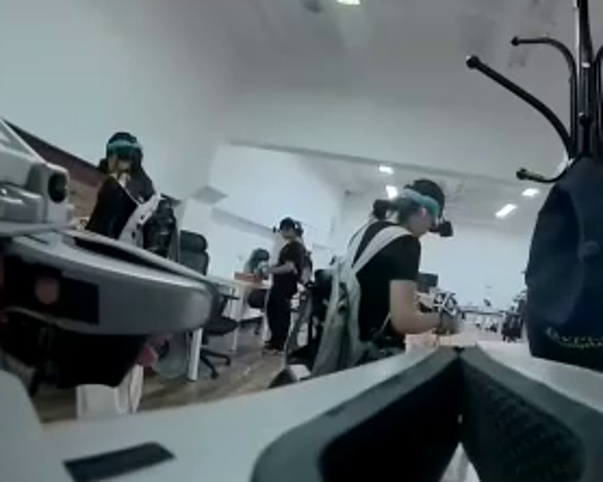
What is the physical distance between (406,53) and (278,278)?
304.5 centimetres

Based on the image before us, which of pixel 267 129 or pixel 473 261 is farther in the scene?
pixel 473 261

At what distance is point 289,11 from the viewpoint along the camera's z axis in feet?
9.20

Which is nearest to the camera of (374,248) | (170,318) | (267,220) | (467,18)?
(170,318)

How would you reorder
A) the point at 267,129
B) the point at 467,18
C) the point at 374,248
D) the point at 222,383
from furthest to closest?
the point at 267,129 → the point at 222,383 → the point at 467,18 → the point at 374,248

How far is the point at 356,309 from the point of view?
3.367 ft

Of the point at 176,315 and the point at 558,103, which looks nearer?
the point at 176,315

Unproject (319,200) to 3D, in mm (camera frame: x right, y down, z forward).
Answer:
(277, -636, 5415)

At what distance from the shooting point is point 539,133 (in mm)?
2531

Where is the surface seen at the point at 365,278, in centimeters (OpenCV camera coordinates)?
(19.4, 12.2, 104.4)

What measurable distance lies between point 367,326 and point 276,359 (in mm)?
3127

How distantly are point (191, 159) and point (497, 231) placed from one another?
3.81m

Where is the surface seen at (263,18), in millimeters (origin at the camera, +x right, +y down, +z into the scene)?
(-534, -2104, 2980)

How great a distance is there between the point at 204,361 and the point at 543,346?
3.23 m

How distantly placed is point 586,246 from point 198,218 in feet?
12.29

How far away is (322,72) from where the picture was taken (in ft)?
10.71

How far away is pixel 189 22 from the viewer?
278.0 cm

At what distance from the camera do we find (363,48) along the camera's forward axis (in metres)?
3.08

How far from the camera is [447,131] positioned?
2.86 metres

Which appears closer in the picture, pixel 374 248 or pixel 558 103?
pixel 374 248

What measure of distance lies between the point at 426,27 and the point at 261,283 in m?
3.64

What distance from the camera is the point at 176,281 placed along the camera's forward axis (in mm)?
199

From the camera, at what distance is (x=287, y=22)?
2.97 m
